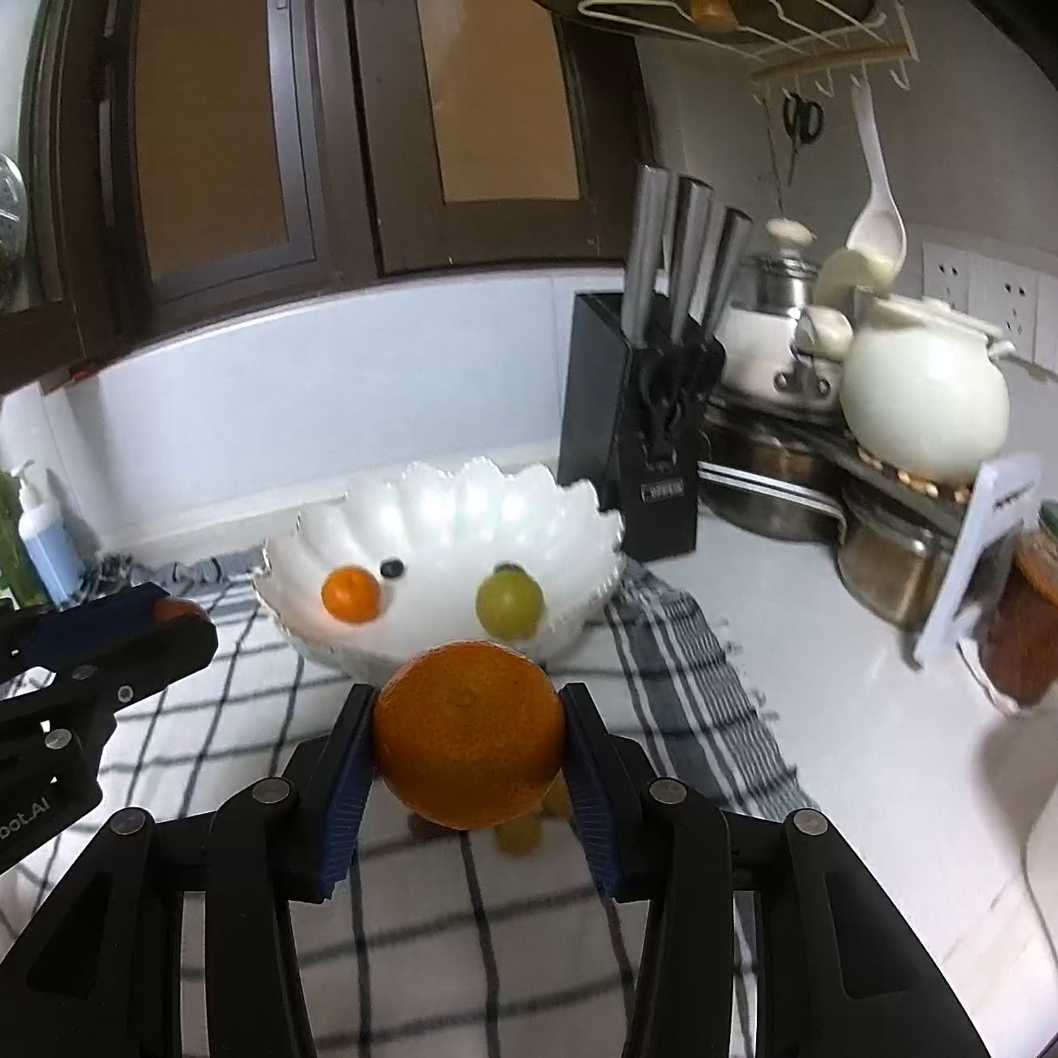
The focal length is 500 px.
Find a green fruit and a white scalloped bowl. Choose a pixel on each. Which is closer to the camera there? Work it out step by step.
Green fruit: at (508, 604), depth ~ 33.3 cm
White scalloped bowl: at (449, 526), depth ~ 48.2 cm
Compare the depths: 33.3 < 48.2
Answer: green fruit
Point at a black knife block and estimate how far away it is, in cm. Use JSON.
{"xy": [603, 427], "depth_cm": 38.7}
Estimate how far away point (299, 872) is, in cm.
6.2
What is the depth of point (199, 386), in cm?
44.4
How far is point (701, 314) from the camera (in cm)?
31.2
